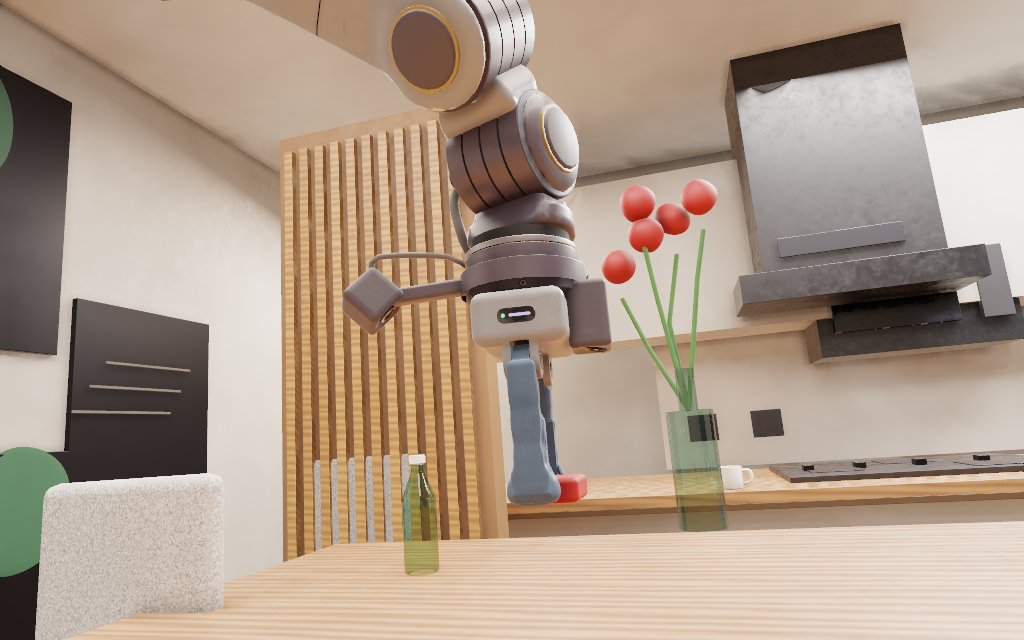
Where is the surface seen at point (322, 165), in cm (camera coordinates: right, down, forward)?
(-60.7, -49.5, 196.2)

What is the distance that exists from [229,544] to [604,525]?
1700 mm

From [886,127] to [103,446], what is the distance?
127.33 inches

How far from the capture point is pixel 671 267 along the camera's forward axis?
2893 mm

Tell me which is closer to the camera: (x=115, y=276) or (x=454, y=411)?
(x=454, y=411)

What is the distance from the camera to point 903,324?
2.584 metres

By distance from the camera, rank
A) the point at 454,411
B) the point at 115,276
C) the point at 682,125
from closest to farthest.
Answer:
1. the point at 454,411
2. the point at 115,276
3. the point at 682,125

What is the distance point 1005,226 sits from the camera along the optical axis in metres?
2.549

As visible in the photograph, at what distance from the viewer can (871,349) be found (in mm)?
2638

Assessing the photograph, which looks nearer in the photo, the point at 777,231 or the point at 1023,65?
the point at 777,231

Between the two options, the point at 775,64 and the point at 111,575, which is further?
the point at 775,64

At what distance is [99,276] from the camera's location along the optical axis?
2.280 metres

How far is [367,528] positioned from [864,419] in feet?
7.755

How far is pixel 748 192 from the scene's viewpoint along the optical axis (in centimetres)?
264.3

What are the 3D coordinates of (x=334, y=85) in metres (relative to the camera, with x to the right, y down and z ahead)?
(-0.771, -1.019, 2.660)

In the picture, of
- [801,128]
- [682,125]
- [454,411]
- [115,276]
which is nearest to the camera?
[454,411]

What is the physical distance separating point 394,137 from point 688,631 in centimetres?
161.1

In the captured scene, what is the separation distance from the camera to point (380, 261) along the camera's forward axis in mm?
1873

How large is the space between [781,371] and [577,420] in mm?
1159

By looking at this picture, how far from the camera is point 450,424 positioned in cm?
170.9

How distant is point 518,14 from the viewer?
32.3 centimetres

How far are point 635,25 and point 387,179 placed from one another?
1252mm

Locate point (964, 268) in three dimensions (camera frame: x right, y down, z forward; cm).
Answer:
(168.7, -19.2, 228.3)
